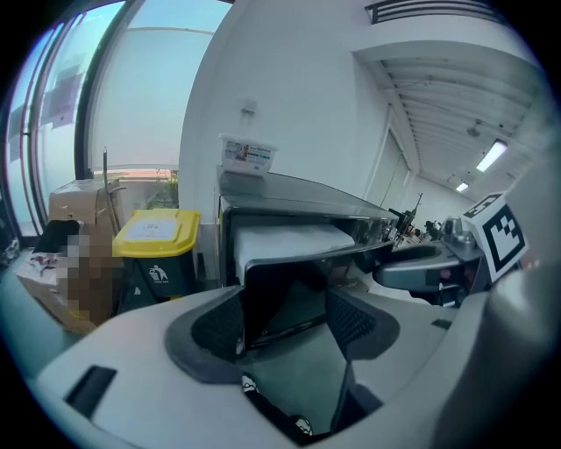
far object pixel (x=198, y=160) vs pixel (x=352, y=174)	Pixel (x=352, y=174)
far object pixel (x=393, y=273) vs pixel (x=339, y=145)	Pixel (x=339, y=145)
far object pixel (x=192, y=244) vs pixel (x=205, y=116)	Pixel (x=205, y=116)
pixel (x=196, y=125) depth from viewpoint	0.568 meters
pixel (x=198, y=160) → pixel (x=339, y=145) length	1.277 meters
